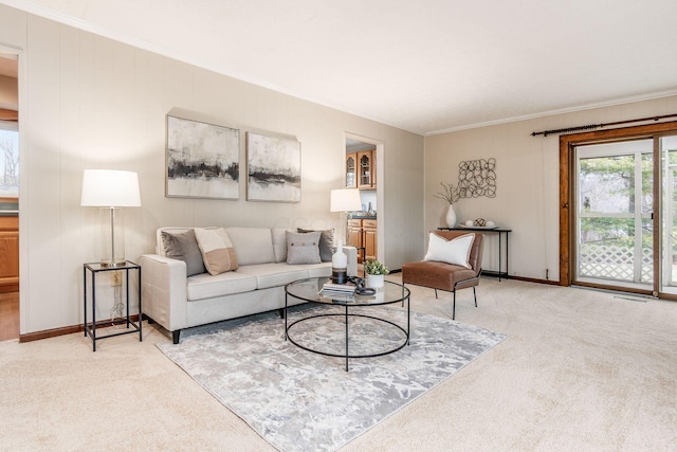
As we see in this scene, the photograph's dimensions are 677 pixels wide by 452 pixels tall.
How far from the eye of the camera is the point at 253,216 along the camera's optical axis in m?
4.12

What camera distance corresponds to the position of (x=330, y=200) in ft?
16.2

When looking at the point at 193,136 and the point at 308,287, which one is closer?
the point at 308,287

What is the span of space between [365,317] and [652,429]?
2.03m

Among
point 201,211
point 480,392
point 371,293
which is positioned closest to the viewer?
point 480,392

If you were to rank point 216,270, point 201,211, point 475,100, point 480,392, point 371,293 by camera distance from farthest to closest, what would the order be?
point 475,100
point 201,211
point 216,270
point 371,293
point 480,392

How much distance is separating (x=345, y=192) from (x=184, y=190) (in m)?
1.91

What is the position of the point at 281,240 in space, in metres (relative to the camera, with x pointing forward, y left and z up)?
(3.97, 0.62, -0.16)

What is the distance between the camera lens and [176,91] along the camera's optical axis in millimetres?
3496

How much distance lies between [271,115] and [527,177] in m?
3.82

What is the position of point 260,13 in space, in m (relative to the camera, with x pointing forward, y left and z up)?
(2.73, 0.58, 1.59)

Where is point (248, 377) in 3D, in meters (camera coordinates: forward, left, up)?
(2.20, 0.55, -0.91)

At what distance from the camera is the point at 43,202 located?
280 cm

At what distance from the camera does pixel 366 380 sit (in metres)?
2.17

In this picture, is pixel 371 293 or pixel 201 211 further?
pixel 201 211

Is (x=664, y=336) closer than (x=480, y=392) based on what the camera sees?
No

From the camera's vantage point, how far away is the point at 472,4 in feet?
8.50

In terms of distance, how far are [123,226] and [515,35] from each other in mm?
3709

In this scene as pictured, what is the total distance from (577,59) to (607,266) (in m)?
3.10

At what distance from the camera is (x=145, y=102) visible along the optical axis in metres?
3.31

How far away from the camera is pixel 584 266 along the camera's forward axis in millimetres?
5297

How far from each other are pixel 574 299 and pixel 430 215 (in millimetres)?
2720

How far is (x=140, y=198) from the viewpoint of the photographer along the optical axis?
3086mm
